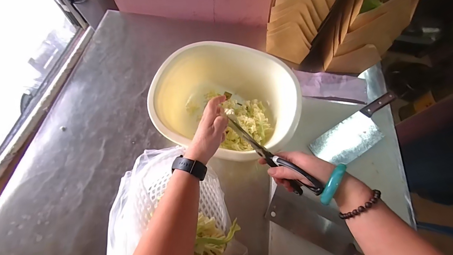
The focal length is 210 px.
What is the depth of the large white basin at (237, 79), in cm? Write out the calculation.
Edge pixels: (146, 101), (301, 100)
Actual span ≈ 41.2 cm
Apparent span = √((301 - 146)² + (101 - 100)²) = 155 px
Distance = focal length × actual span / apparent span = 210 × 41.2 / 155 = 55.8 cm
